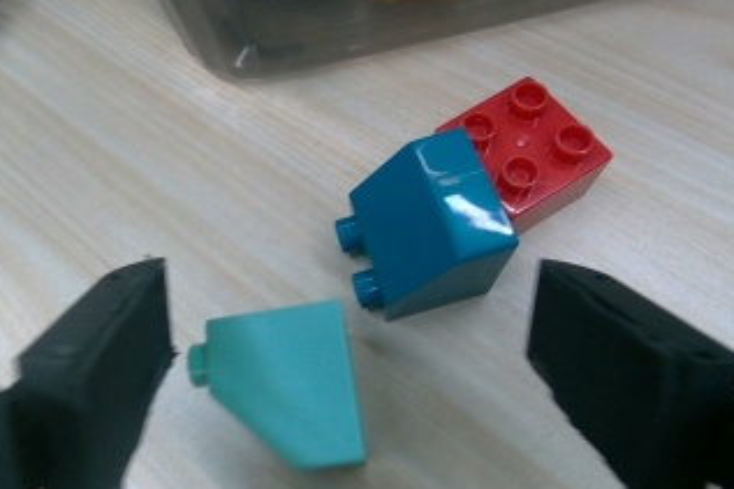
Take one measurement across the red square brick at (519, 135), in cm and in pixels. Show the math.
Real span ≈ 3.4 cm
Edges: (489, 98), (572, 200)
Span in the image = √((572 − 489)² + (200 − 98)²) = 132 px
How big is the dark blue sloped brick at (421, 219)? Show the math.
Real span ≈ 3.9 cm
Edges: (398, 151), (450, 302)
Span in the image = √((450 − 398)² + (302 − 151)²) = 160 px
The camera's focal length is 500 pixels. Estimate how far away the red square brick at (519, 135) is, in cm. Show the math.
Depth = focal length × real span ÷ span in the image = 500 × 3.4 ÷ 132 = 12.9 cm
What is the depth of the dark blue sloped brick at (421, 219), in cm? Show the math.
Depth = focal length × real span ÷ span in the image = 500 × 3.9 ÷ 160 = 12.2 cm
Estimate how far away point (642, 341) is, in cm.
6.5
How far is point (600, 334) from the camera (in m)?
0.07
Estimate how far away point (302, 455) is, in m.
0.09
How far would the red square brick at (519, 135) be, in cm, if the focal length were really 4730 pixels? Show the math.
Depth = focal length × real span ÷ span in the image = 4730 × 3.4 ÷ 132 = 121.8 cm
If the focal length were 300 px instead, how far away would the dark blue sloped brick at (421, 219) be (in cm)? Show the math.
Depth = focal length × real span ÷ span in the image = 300 × 3.9 ÷ 160 = 7.3 cm
